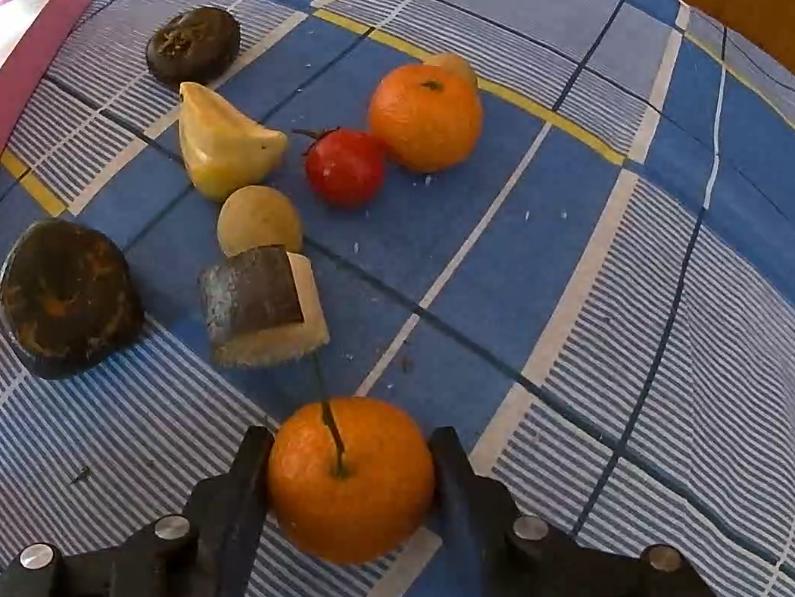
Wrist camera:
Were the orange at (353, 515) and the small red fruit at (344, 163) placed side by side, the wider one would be the orange.
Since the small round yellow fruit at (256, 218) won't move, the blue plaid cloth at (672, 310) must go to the left in the image to meet it.
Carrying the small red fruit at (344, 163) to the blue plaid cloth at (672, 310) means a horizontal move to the right in the frame.
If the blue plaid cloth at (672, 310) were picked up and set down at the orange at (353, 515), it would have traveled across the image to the left.
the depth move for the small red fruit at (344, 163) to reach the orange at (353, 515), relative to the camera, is closer
